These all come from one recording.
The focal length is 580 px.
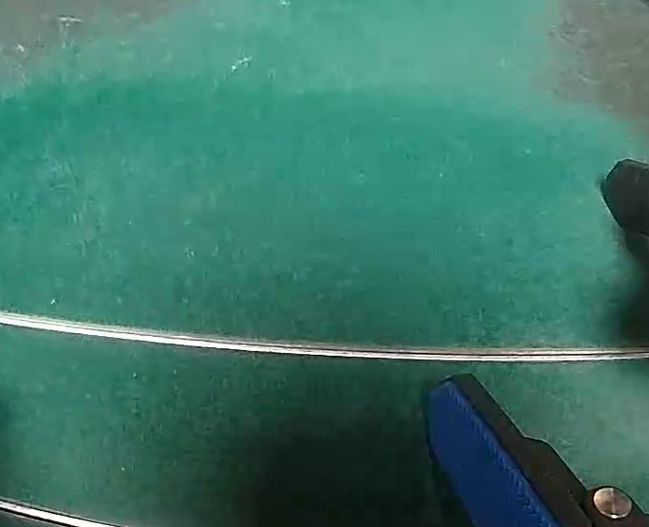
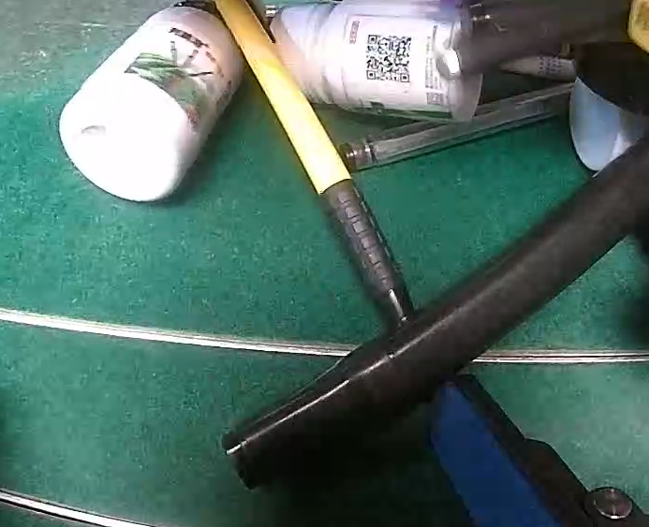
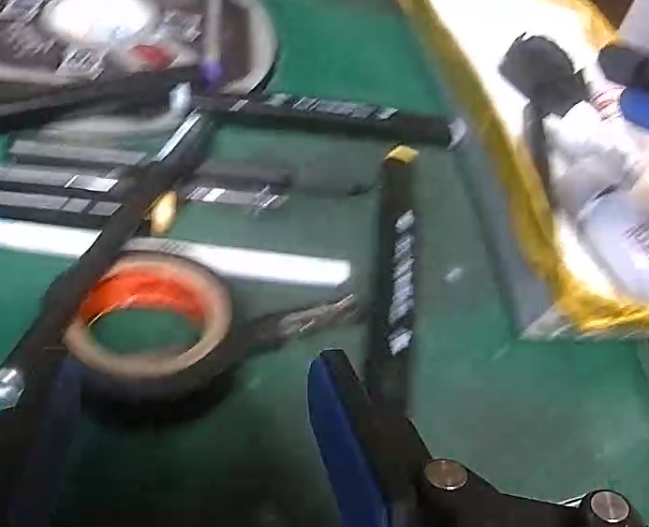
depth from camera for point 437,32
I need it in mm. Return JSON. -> {"result_mm": 314}
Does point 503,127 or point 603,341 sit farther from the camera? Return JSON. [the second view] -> {"result": "point 503,127"}
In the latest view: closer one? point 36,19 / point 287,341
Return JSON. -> {"result": "point 287,341"}
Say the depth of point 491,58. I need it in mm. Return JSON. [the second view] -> {"result_mm": 117}
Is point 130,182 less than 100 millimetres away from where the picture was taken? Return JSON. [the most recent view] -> {"result": false}
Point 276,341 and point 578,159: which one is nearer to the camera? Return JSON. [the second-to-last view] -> {"result": "point 276,341"}
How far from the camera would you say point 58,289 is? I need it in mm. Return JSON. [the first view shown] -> {"result_mm": 132}
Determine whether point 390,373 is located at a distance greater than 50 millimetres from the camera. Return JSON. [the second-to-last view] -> {"result": true}
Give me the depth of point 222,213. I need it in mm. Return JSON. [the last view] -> {"result_mm": 219}
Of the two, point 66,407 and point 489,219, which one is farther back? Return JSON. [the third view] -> {"result": "point 489,219"}
